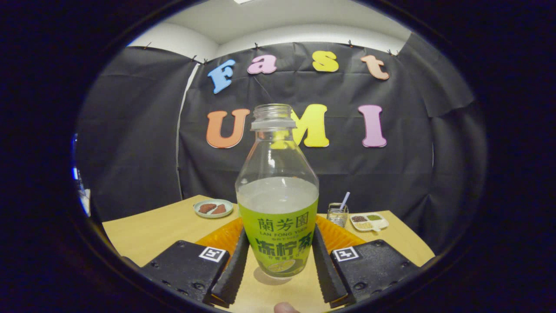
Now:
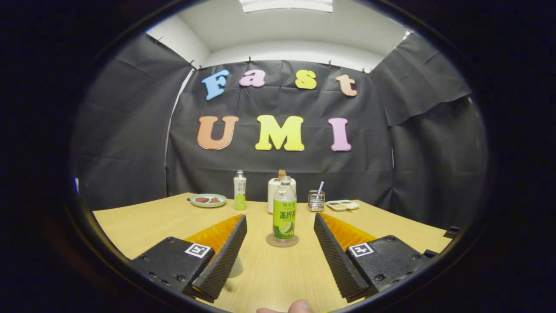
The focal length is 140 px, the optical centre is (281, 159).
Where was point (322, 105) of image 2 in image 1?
[348, 90]
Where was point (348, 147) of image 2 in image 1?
[383, 142]
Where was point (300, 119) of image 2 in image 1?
[323, 107]
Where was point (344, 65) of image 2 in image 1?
[367, 46]
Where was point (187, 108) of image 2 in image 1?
[195, 105]
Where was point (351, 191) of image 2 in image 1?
[383, 199]
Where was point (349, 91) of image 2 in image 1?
[379, 74]
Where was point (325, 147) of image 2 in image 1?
[355, 142]
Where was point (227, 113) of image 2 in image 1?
[237, 106]
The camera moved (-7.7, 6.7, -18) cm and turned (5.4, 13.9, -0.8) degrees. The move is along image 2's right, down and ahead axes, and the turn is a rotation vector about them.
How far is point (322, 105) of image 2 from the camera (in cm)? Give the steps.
Match in image 1: (348, 90)
Lens distortion: too large to triangulate
Estimated depth ≈ 99.2 cm
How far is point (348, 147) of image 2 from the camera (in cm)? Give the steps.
Match in image 1: (383, 142)
Lens distortion: too large to triangulate
Estimated depth ≈ 94.9 cm
